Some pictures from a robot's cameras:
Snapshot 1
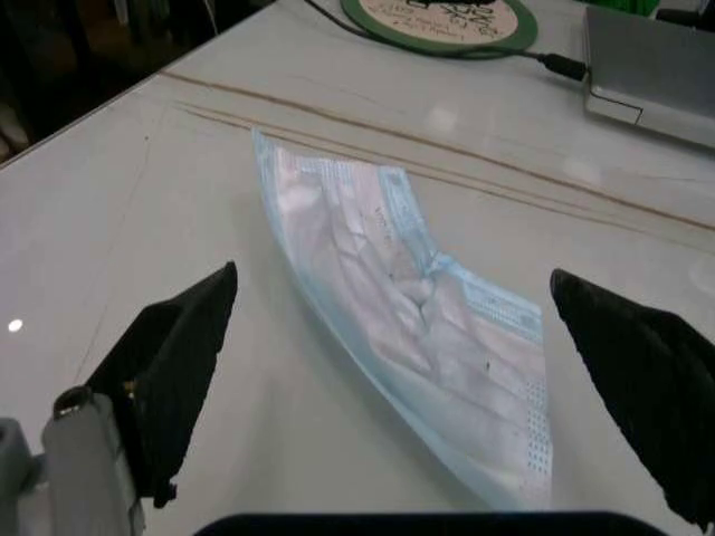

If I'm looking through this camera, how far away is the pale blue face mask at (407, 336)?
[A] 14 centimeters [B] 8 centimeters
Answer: [A] 14 centimeters
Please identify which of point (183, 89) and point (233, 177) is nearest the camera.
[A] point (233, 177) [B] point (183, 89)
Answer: [A] point (233, 177)
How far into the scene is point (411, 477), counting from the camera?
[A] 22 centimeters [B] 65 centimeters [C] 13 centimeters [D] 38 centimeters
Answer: [C] 13 centimeters
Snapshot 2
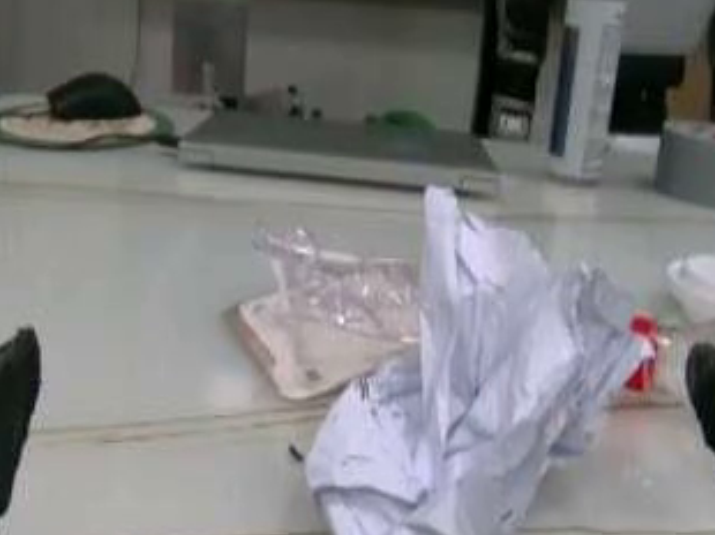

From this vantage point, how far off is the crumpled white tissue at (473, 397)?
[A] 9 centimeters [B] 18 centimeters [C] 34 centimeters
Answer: [C] 34 centimeters
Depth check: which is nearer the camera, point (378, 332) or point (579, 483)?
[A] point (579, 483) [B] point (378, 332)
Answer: [A] point (579, 483)
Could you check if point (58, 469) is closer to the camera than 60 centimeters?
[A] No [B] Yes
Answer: [B] Yes
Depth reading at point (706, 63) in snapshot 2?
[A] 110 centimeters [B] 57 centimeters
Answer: [A] 110 centimeters
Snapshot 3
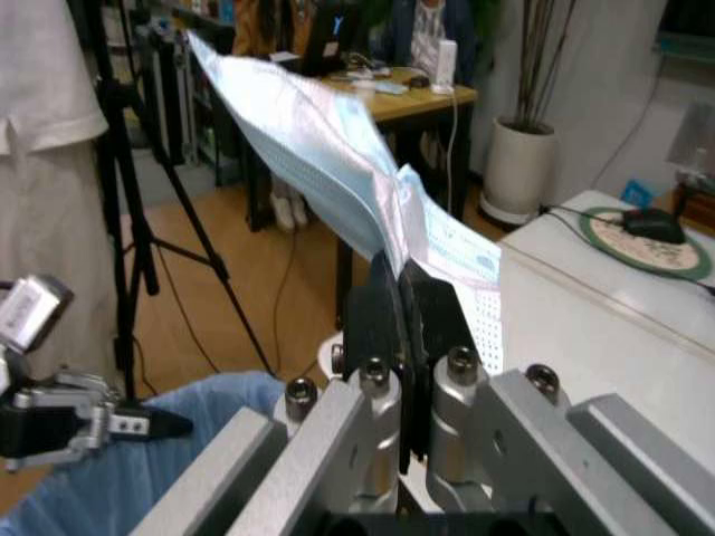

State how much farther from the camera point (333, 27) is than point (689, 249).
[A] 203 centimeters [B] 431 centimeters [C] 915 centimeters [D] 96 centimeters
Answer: [D] 96 centimeters
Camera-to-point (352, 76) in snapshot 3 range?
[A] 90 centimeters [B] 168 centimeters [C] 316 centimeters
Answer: [B] 168 centimeters
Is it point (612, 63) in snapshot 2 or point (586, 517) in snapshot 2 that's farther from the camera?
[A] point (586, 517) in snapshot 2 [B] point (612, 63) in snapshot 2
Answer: [B] point (612, 63) in snapshot 2
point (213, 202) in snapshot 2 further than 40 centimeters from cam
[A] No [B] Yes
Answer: [B] Yes
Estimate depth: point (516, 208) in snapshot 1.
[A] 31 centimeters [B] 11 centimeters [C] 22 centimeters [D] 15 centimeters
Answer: [C] 22 centimeters
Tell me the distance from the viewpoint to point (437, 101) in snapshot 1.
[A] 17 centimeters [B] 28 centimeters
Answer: [B] 28 centimeters
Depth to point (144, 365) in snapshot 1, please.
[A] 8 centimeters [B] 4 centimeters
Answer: [A] 8 centimeters
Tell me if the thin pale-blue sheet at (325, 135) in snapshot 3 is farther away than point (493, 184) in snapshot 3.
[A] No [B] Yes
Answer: [A] No
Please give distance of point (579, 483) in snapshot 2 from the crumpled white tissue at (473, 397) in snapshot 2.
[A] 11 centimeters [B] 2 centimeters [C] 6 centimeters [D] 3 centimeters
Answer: [C] 6 centimeters
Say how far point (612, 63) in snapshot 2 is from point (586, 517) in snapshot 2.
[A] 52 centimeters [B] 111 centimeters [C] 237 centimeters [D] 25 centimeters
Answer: [A] 52 centimeters
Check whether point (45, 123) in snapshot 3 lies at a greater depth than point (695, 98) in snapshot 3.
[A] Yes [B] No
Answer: [B] No
